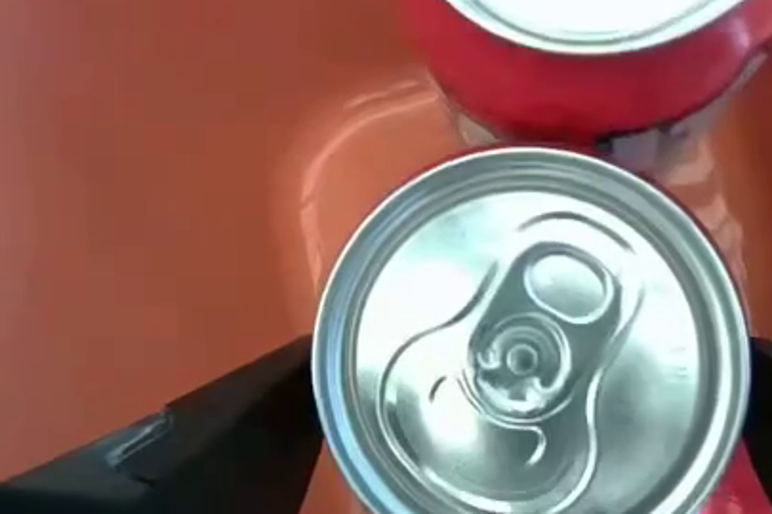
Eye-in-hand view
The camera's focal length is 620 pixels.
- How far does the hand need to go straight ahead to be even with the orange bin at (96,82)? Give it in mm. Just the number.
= 46
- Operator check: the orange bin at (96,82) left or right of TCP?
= left
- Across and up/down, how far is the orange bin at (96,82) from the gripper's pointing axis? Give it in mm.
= left 91 / up 46
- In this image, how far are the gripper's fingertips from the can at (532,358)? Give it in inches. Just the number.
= 1.2
